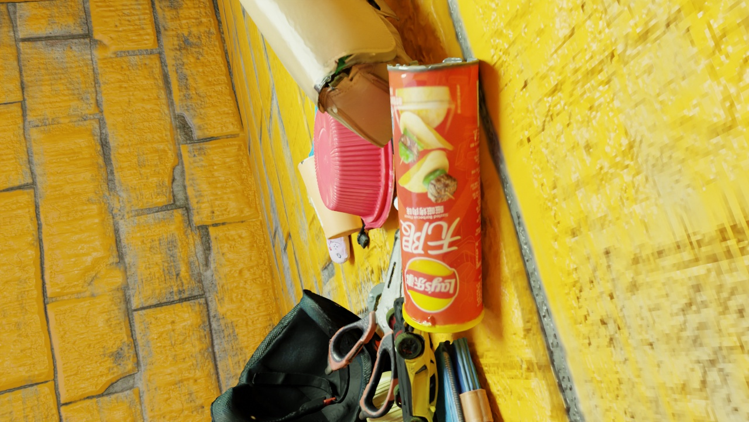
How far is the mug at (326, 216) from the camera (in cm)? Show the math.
Endpoints: (311, 156), (346, 235)
Real size ~ 13.3 cm
Apparent size = sqrt((346 - 311)**2 + (235 - 156)**2) = 86 px
Focal length ~ 540 px
Depth = focal length * real size / apparent size = 540 * 13.3 / 86 = 83.5 cm
